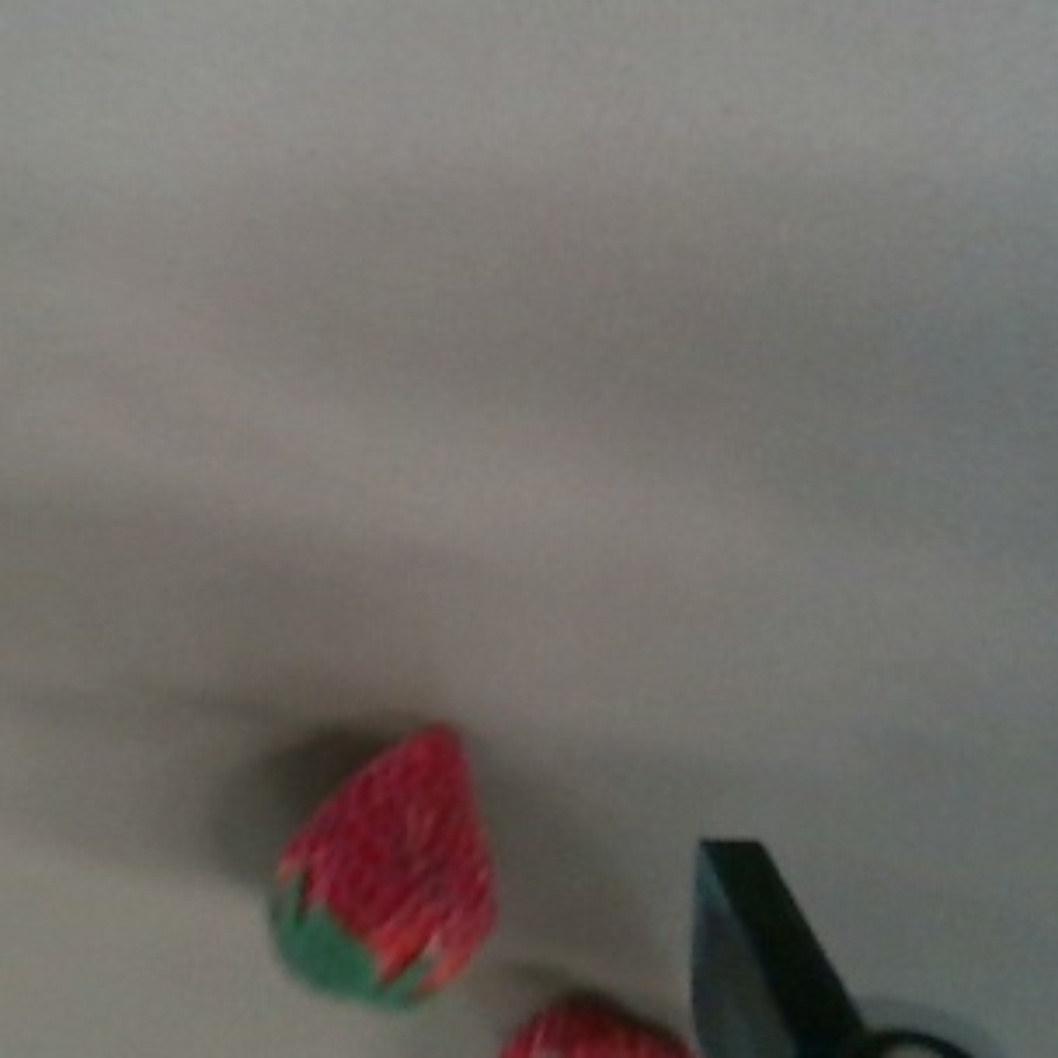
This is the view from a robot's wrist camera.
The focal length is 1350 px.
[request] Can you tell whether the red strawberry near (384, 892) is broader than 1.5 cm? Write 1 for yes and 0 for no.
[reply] 1
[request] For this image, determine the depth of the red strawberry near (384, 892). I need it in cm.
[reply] 18.3 cm
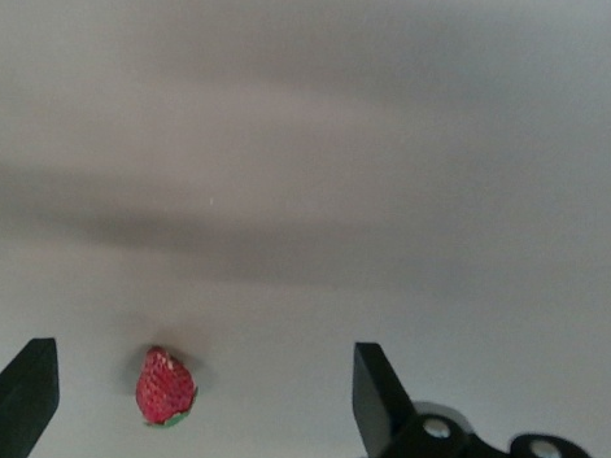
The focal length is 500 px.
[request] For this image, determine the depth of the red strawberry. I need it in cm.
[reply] 24.8 cm
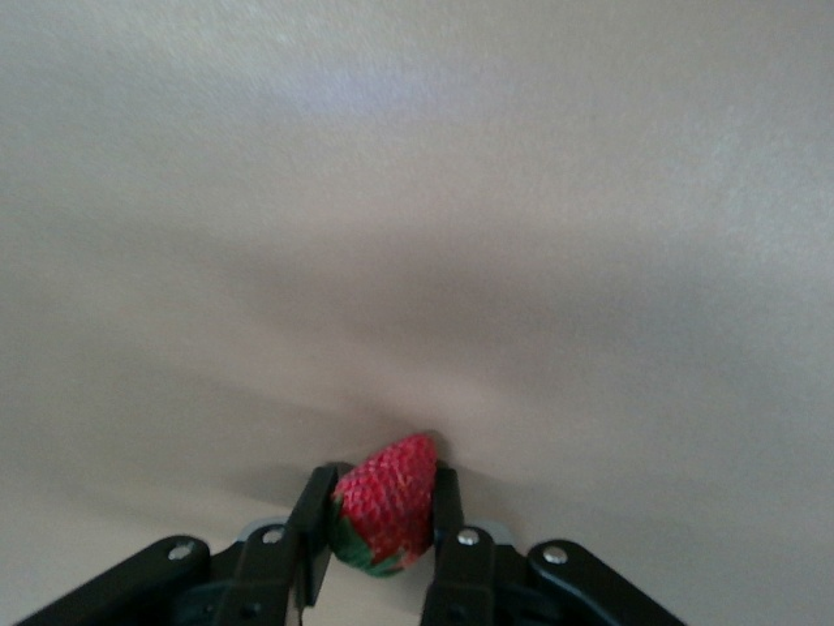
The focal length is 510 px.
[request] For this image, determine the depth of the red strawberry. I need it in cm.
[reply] 13.0 cm
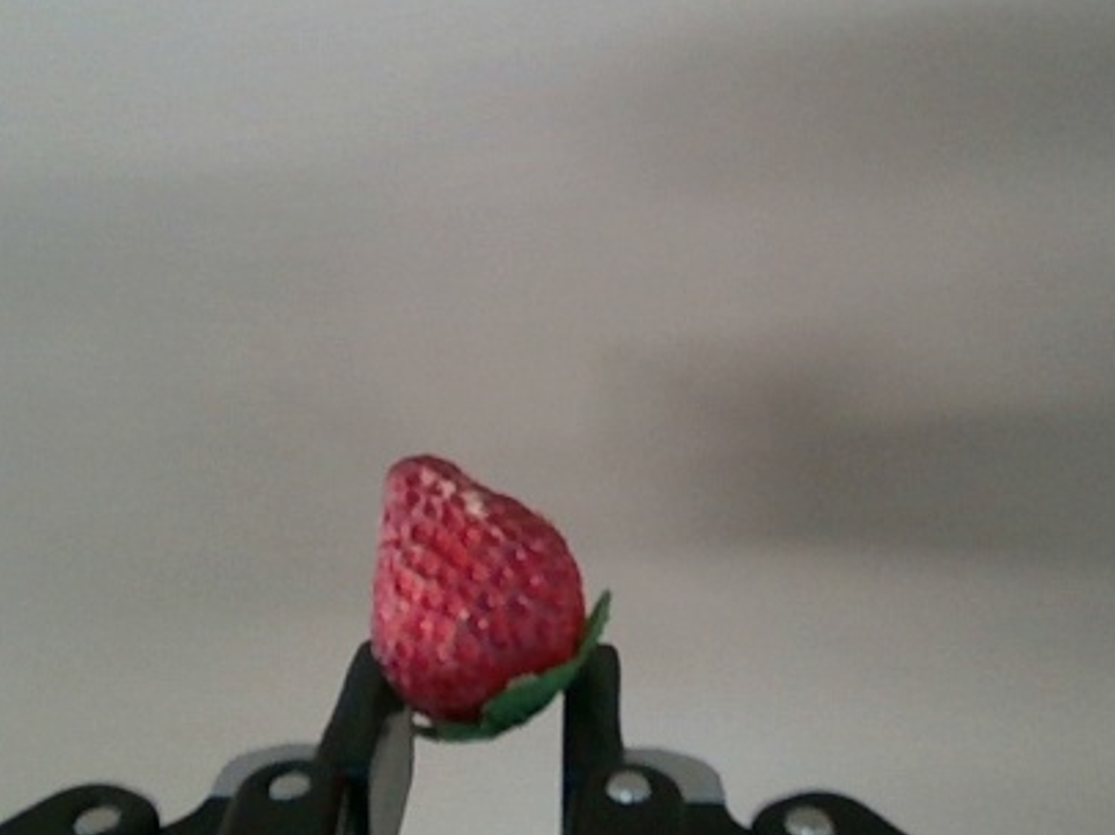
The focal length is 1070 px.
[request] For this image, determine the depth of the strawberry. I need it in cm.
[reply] 13.8 cm
